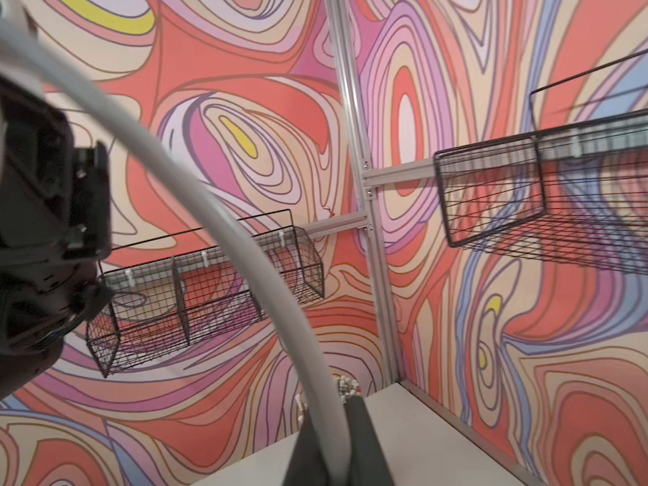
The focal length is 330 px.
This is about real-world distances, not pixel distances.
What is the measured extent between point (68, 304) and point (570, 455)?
609mm

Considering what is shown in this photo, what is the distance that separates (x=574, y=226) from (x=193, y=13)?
72.6 cm

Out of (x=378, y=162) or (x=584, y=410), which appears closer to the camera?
(x=584, y=410)

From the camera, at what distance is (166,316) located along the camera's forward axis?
0.637 m

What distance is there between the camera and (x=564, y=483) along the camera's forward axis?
1.569 feet

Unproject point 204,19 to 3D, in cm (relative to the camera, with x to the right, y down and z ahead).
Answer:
(-23.5, -41.0, 64.3)

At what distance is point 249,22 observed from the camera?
67.5 cm

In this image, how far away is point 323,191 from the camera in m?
0.756

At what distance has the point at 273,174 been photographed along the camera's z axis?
71.3 cm

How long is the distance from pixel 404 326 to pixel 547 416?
335mm

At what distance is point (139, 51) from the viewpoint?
60.7 cm

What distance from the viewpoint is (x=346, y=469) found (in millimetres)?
73

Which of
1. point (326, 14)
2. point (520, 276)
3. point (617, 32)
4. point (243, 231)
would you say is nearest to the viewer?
point (243, 231)

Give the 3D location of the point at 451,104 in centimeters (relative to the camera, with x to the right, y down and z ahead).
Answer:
(20.8, -21.2, 52.7)

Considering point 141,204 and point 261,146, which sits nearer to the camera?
point 141,204

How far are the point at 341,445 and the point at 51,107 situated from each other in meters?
0.177

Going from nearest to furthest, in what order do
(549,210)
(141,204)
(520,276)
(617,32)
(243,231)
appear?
1. (243,231)
2. (617,32)
3. (549,210)
4. (520,276)
5. (141,204)

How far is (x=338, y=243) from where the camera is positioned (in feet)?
2.556

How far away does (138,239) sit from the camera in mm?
627

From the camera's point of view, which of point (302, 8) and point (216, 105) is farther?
point (302, 8)

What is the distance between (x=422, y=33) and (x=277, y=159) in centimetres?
35.5

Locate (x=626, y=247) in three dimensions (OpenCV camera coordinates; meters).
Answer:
(0.331, 0.005, 0.354)

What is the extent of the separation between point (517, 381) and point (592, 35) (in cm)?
44.8
